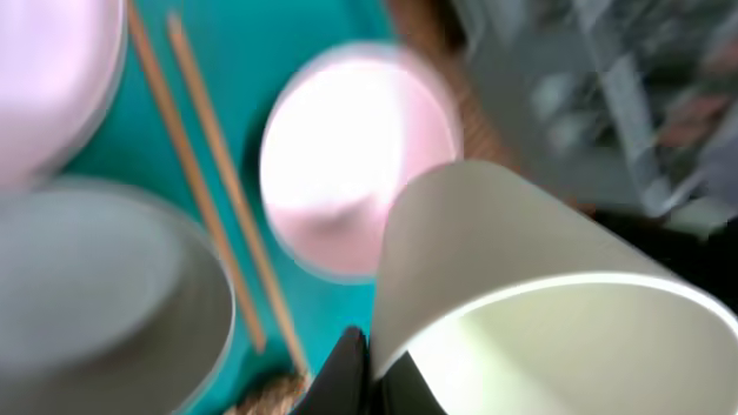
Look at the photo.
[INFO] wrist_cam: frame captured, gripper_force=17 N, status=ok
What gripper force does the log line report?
The log line reports a gripper force of 17 N.

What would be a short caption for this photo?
Blurry dishes and sticks on a teal surface

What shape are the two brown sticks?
Long, thin and straight

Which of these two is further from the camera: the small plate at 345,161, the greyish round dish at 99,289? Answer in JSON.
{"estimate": "small plate"}

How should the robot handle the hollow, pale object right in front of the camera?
Grip it gently but firmly by its wall so it doesn't slip or get crushed.

